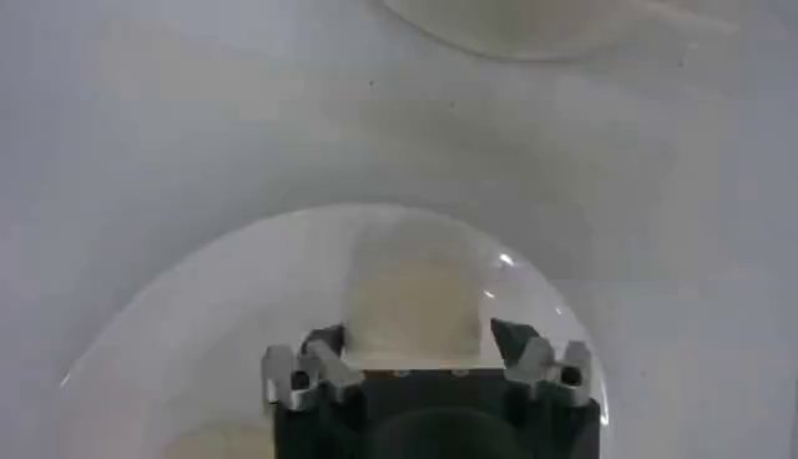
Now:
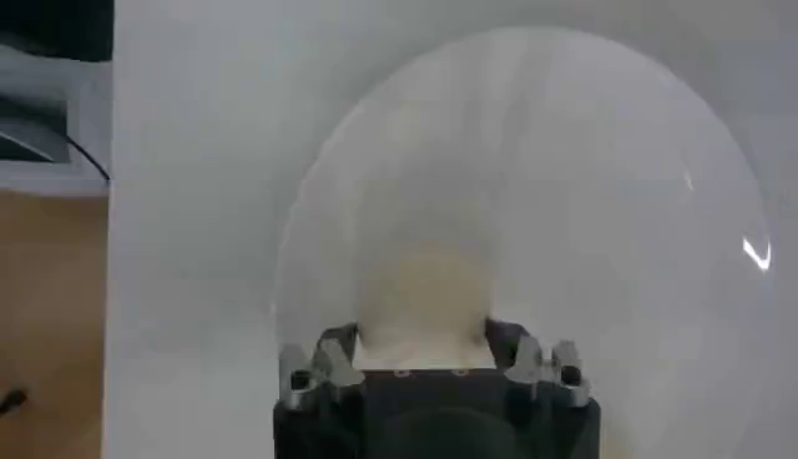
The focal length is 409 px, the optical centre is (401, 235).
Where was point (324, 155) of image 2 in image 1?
[113, 329]
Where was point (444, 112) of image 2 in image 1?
[269, 282]
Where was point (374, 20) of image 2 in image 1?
[210, 168]
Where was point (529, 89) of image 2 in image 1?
[370, 261]
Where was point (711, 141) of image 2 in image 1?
[563, 327]
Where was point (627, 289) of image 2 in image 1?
out of view
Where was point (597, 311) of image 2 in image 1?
out of view
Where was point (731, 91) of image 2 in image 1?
[599, 262]
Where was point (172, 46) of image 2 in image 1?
out of view
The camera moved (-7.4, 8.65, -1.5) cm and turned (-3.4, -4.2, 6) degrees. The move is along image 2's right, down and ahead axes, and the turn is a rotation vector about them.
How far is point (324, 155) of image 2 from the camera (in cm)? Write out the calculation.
In image 1: (113, 329)
Lens distortion: small
With the camera's turn undone = (113, 329) rotated by (3.4, 4.2, -6) degrees = (168, 326)
Parallax in y = 326 - 155 = 171 px
Pixels from centre = 326 - 235 = 91 px
Depth = (focal length × move down - pixels from centre × move ahead) / parallax = (409 × 8.65 - 91 × (-1.5)) / 171 = (3537.85 - (-136.5)) / 171 = 3674.35 / 171 = 21.5 cm
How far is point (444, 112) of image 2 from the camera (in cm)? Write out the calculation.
In image 1: (269, 282)
Lens distortion: small
With the camera's turn undone = (269, 282) rotated by (3.4, 4.2, -6) degrees = (306, 269)
Parallax in y = 269 - 112 = 157 px
Pixels from centre = 269 - 235 = 34 px
Depth = (focal length × move down - pixels from centre × move ahead) / parallax = (409 × 8.65 - 34 × (-1.5)) / 157 = (3537.85 - (-51)) / 157 = 3588.85 / 157 = 22.9 cm
